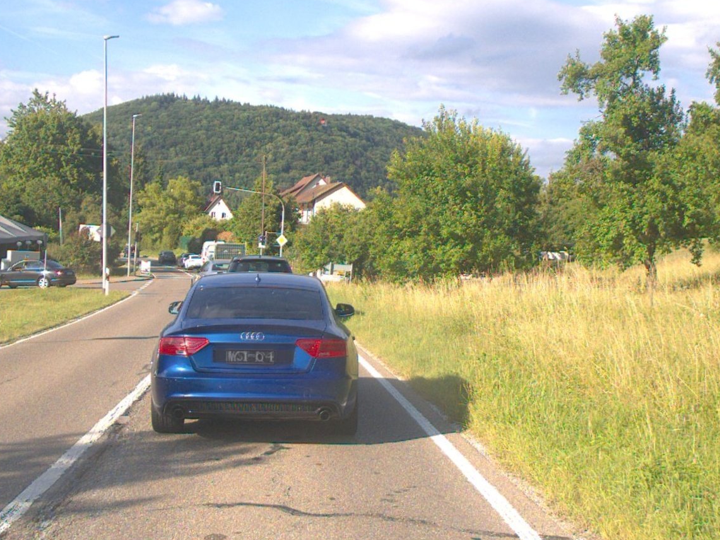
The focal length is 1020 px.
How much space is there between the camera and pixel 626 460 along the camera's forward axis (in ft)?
23.9

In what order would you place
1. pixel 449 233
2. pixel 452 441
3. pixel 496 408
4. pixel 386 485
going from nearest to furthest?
pixel 386 485 → pixel 452 441 → pixel 496 408 → pixel 449 233

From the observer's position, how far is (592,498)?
6687 millimetres

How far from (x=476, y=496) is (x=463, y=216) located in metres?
29.0

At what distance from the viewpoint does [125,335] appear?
20.0 meters

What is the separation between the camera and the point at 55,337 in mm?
19608

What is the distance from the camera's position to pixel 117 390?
1182 cm

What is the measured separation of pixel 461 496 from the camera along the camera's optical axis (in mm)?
6825

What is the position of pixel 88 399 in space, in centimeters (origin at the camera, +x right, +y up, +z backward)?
(-296, -135, -1099)

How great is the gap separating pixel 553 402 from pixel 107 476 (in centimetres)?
437

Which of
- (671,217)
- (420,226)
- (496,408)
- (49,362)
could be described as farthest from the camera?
(420,226)

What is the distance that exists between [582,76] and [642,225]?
189 inches

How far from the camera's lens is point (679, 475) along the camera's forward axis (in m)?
6.59

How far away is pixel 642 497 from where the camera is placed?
635cm

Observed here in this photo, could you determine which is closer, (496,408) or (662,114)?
(496,408)

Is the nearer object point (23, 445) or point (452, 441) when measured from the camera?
point (23, 445)

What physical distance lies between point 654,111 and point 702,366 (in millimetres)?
23154

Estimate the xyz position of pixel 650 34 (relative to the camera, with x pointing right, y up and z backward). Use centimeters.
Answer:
(878, 681, -3134)

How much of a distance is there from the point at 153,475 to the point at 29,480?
2.83 ft

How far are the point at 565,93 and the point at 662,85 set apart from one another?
296 cm

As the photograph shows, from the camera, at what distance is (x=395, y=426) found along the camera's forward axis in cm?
968

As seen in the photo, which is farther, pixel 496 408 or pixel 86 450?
pixel 496 408

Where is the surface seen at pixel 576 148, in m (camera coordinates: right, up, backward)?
(6.44, 3.46, -30.81)
